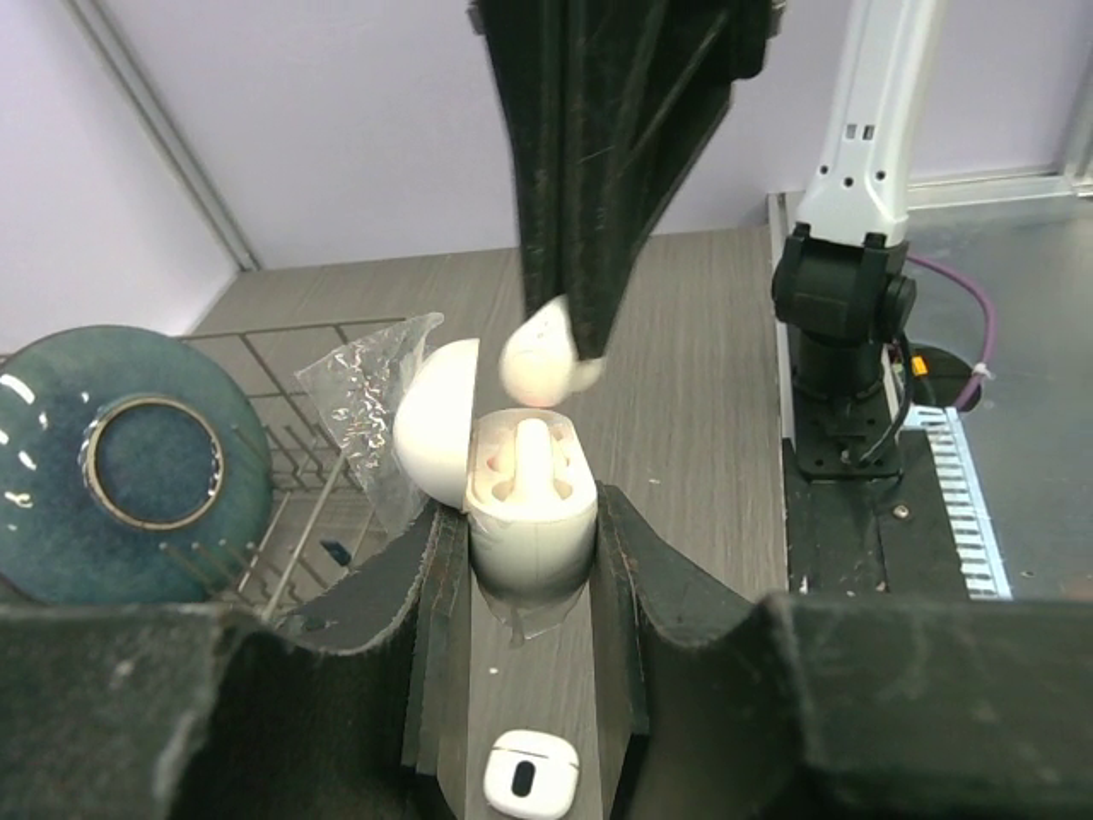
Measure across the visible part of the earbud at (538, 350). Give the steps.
Real span ≈ 1.7 cm
Edges: (522, 324), (568, 395)
Apparent span = √((568 - 522)² + (395 - 324)²) = 85 px
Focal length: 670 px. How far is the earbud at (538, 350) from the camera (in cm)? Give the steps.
Distance from the camera = focal length × real span / apparent span = 670 × 1.7 / 85 = 13.4 cm
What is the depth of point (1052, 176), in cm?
66.9
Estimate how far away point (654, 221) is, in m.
0.153
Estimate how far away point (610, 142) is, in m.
0.121
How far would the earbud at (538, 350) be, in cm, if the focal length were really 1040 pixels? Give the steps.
Distance from the camera = focal length × real span / apparent span = 1040 × 1.7 / 85 = 20.8 cm
